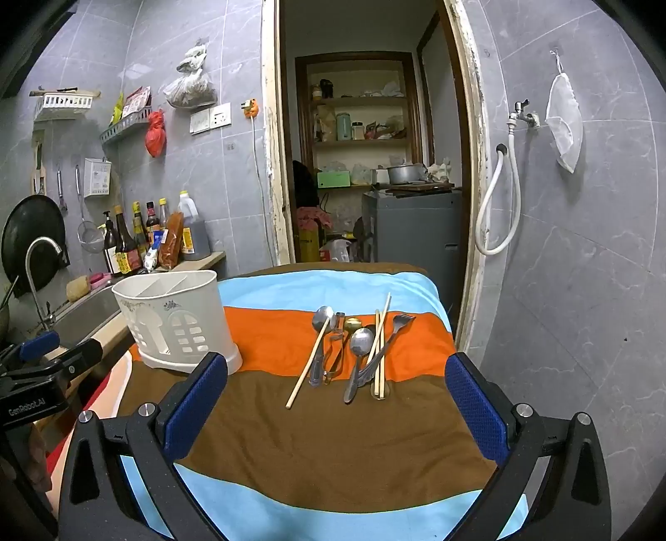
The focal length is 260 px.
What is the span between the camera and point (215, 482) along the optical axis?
15.5cm

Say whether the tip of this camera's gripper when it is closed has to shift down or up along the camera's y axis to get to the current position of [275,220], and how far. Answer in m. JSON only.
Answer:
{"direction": "up", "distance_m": 0.247}

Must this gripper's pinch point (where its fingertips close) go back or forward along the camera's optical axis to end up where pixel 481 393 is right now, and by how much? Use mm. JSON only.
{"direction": "back", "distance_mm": 57}

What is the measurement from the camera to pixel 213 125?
2.329 feet

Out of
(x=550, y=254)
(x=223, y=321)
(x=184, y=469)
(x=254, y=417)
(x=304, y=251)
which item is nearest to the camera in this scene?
(x=184, y=469)

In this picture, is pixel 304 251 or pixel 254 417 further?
pixel 304 251

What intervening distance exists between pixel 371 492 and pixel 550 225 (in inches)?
30.87

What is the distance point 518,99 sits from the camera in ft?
1.718

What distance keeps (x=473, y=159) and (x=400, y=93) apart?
1.411 metres

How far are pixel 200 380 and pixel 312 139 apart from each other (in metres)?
2.122

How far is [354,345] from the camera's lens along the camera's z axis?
1.134ft

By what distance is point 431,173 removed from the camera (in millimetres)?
1394

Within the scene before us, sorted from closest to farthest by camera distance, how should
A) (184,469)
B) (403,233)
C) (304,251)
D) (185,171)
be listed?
(184,469), (185,171), (403,233), (304,251)

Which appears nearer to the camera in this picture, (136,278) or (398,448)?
(398,448)

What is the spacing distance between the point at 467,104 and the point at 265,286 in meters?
0.914

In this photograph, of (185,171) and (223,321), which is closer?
(223,321)

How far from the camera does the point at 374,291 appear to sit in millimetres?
490

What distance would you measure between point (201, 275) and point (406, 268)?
1.445ft

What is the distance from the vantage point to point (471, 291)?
91.3 centimetres

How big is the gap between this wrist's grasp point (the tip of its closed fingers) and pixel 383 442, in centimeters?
14.0

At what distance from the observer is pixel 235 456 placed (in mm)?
186

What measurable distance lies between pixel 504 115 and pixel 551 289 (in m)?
0.617

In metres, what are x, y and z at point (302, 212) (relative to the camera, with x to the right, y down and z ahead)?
(-0.234, -0.502, 1.810)

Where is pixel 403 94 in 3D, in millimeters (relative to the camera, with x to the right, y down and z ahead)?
(566, -1521, 1627)

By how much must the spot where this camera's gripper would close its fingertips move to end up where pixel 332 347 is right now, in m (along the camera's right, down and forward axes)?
(-0.004, 0.057, 0.223)

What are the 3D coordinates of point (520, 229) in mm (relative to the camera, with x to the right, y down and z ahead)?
(641, -177, 702)

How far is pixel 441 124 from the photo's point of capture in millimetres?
1372
